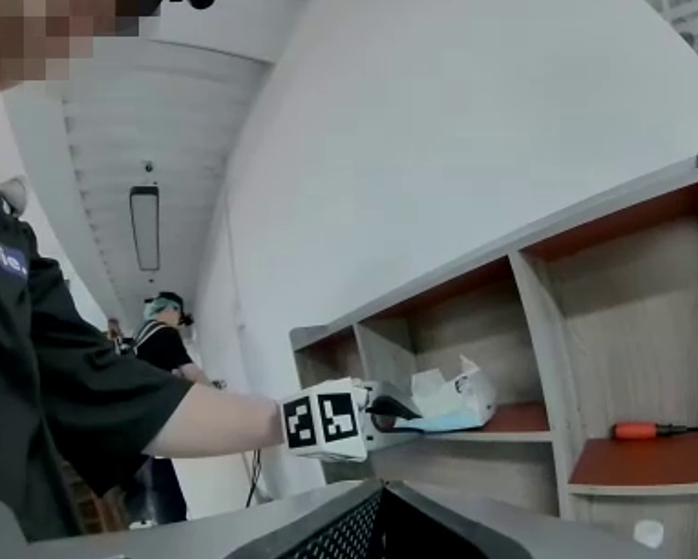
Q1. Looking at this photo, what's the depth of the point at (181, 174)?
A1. Depth: 1944 millimetres.

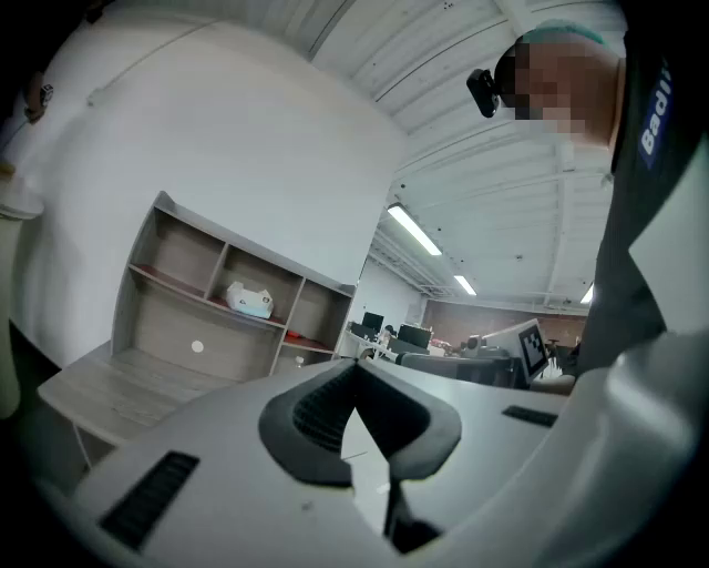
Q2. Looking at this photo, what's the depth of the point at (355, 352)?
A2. Depth: 3765 millimetres.

